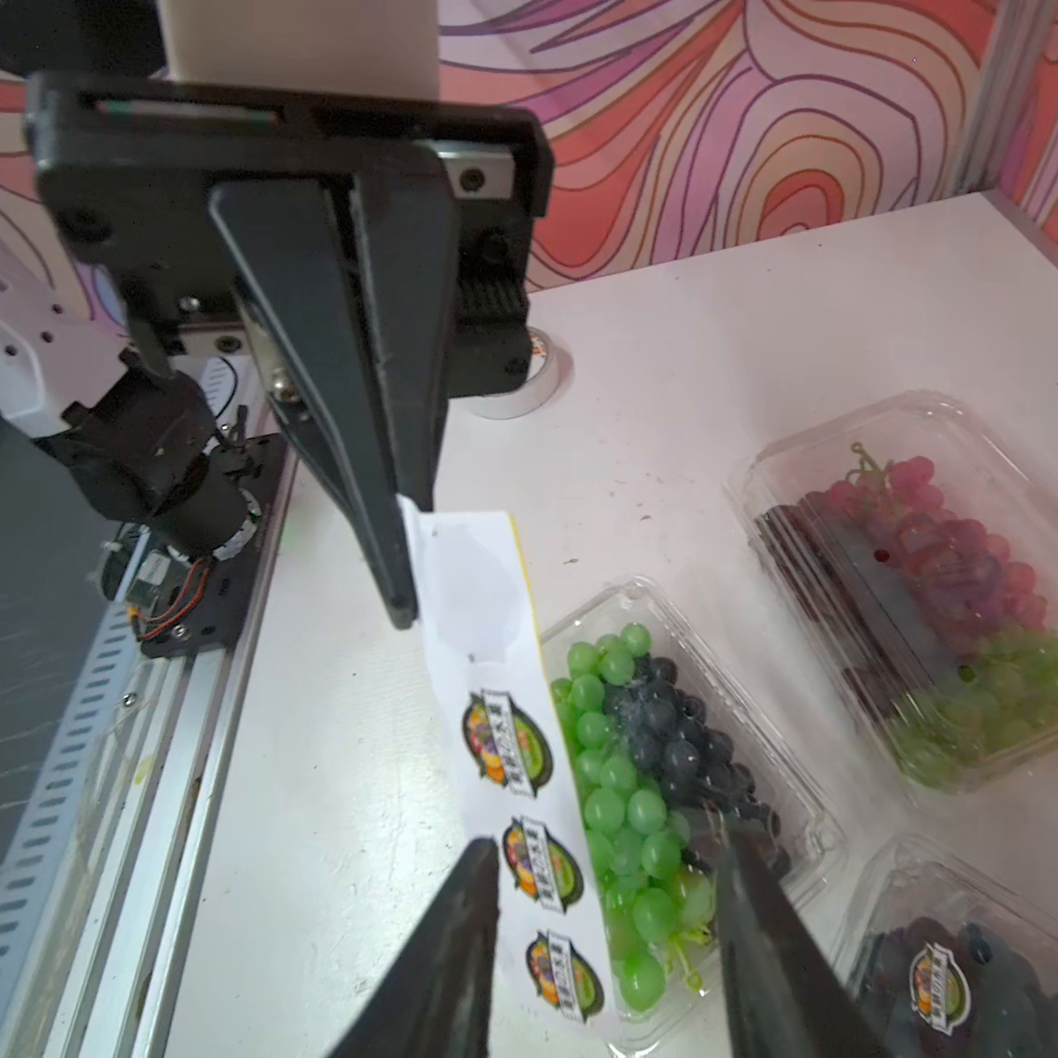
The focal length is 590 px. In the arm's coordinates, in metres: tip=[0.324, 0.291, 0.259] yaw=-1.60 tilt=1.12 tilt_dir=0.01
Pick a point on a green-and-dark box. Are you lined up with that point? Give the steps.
Green-and-dark box: at (664, 778)
Where the gripper would land if lowered vertically: (650, 959)
Error right in the picture ≈ 0.009 m
Error up in the picture ≈ 0.070 m
Picture right, in the arm's axes = (cos(yaw), sin(yaw)) = (cos(-1.60), sin(-1.60)) = (-0.029, -1.000)
Picture up, in the arm's axes = (-sin(yaw), cos(yaw)) = (1.000, -0.029)
Move = error right · picture right + error up · picture up = 0.009 · (-0.029, -1.000) + 0.070 · (1.000, -0.029) = (0.070, -0.011) m
New position = tip + move = (0.324, 0.291) + (0.070, -0.011) = (0.394, 0.280) m
Length of the move = √(0.070² + (-0.011)²) = 0.071 m
Lined up (within 0.02 m)? 0.071 ≥ 0.02, so no
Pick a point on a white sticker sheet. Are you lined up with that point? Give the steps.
White sticker sheet: at (501, 716)
Where the gripper would land if lowered vertically: (650, 959)
Error right in the picture ≈ -0.020 m
Error up in the picture ≈ 0.020 m
Picture right, in the arm's axes = (cos(yaw), sin(yaw)) = (cos(-1.60), sin(-1.60)) = (-0.029, -1.000)
Picture up, in the arm's axes = (-sin(yaw), cos(yaw)) = (1.000, -0.029)
Move = error right · picture right + error up · picture up = -0.020 · (-0.029, -1.000) + 0.020 · (1.000, -0.029) = (0.021, 0.019) m
New position = tip + move = (0.324, 0.291) + (0.021, 0.019) = (0.345, 0.310) m
Length of the move = √(0.021² + 0.019²) = 0.028 m
Lined up (within 0.02 m)? 0.028 ≥ 0.02, so no
